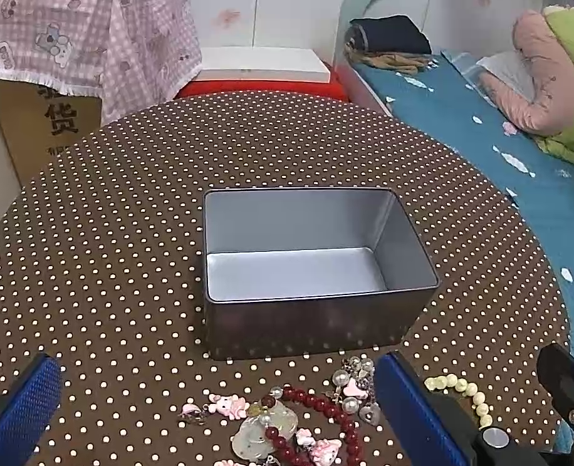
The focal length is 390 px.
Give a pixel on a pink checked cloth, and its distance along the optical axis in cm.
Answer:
(83, 17), 72.4 cm

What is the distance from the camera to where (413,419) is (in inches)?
3.40

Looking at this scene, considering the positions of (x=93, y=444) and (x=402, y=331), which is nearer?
(x=93, y=444)

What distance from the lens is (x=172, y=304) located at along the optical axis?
272mm

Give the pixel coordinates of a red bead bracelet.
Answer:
(336, 440)

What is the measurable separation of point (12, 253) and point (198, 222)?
0.174 metres

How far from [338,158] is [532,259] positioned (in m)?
0.248

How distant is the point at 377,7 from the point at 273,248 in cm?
163.2

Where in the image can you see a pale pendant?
[258,433]

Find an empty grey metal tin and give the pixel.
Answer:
(314,261)

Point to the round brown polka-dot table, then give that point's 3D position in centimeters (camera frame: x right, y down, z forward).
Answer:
(108,255), at (-14.7, 1.8, 29.5)

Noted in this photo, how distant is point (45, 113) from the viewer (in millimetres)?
921

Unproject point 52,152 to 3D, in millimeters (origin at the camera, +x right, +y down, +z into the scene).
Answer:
(-706, -258, 1015)

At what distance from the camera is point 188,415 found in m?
0.212

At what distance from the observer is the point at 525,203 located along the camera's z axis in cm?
94.6

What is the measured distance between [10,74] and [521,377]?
1165 millimetres

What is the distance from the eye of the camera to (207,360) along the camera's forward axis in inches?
9.64

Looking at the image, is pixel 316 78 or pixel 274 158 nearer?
pixel 274 158

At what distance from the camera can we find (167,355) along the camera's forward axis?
24.4 cm

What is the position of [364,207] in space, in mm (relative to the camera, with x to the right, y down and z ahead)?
(61, -20, 298)

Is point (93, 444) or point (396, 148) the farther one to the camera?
point (396, 148)

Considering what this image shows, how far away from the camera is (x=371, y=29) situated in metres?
1.398
